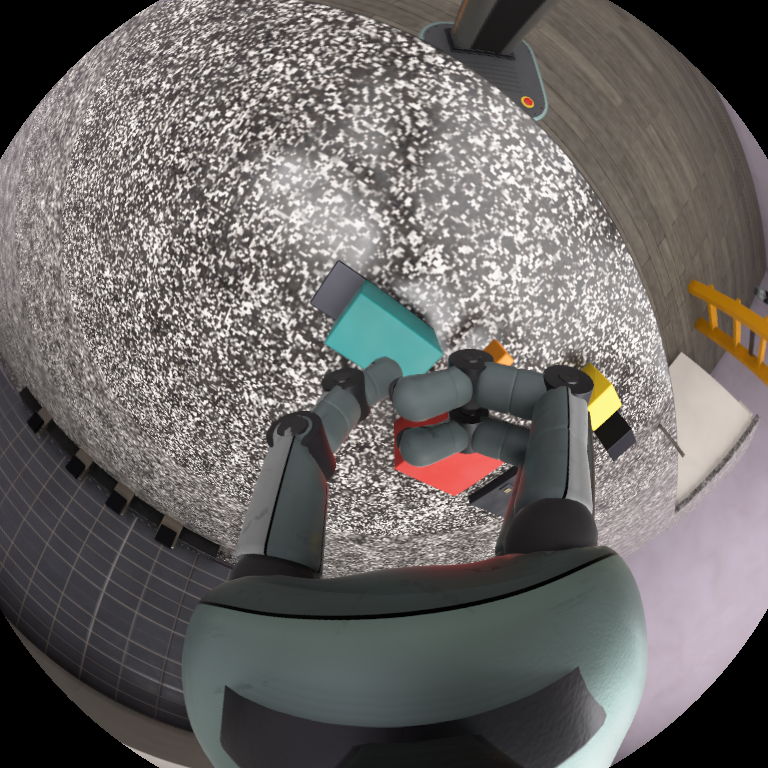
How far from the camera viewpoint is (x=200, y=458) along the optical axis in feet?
1.231

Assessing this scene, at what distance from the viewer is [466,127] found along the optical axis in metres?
0.141

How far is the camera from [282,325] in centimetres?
24.7

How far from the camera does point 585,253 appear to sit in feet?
0.629

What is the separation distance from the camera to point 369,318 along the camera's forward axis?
189 millimetres

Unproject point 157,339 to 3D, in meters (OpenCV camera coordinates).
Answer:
(-0.288, -0.057, 0.252)

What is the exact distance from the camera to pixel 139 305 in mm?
226

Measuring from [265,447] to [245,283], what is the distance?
0.226 m

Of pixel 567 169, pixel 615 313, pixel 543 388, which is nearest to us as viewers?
pixel 543 388

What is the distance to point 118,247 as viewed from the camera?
0.180 m

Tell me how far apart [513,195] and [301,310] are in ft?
0.726

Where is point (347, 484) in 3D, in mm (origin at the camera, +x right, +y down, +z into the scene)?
(-55, 152, 384)

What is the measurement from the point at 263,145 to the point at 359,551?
71.8 cm

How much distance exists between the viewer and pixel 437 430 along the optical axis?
0.095 m

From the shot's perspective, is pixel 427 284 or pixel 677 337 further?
pixel 677 337

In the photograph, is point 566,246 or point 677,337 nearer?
point 566,246

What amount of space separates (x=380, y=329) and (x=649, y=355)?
0.383 meters

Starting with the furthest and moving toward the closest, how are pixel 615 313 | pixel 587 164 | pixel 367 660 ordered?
pixel 587 164, pixel 615 313, pixel 367 660

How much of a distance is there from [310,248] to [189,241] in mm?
135

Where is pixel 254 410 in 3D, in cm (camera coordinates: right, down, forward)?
(-16.2, 3.3, 30.9)

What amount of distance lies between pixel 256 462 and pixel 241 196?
1.156 ft

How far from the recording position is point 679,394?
102.7 cm
